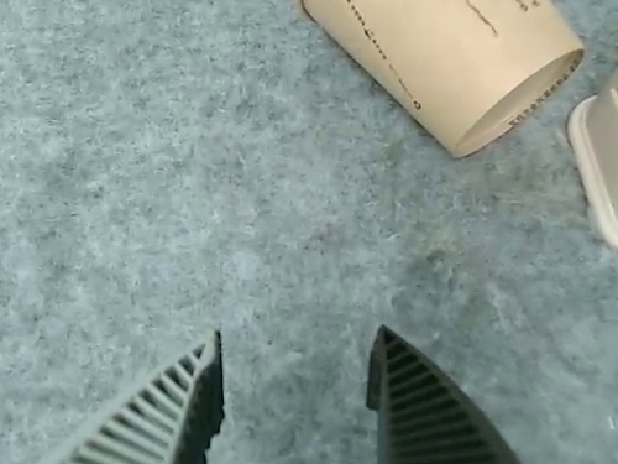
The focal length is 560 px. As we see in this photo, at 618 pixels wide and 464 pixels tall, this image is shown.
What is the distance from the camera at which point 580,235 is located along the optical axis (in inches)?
7.38

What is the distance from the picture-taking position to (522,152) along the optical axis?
0.199 m

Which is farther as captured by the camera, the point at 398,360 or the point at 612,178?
the point at 612,178

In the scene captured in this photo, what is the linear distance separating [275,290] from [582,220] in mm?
104

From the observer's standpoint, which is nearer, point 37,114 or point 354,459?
point 354,459

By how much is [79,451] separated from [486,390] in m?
0.124

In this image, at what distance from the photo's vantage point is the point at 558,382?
17.0 centimetres

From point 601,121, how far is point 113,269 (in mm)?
168

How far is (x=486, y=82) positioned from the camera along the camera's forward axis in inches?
6.67

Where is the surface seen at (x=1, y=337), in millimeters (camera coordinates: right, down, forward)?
(-99, 34, 175)

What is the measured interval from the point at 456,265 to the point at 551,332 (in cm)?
3.5

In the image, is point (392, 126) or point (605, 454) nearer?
point (605, 454)

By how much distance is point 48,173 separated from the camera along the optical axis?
0.198 m

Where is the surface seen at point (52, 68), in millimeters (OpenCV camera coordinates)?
(-99, -63, 215)

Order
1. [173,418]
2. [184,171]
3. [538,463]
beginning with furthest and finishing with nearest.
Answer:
[184,171] > [538,463] > [173,418]

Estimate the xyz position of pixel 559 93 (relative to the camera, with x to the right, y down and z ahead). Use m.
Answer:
(0.089, -0.049, 0.207)

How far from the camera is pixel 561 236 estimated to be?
0.187m

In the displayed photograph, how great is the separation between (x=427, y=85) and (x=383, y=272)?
2.38 inches

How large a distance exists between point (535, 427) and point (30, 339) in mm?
158

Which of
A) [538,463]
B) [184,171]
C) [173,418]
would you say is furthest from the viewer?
[184,171]

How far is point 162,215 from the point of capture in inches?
7.52

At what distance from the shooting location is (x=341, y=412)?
0.547 feet

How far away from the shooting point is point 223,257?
185mm
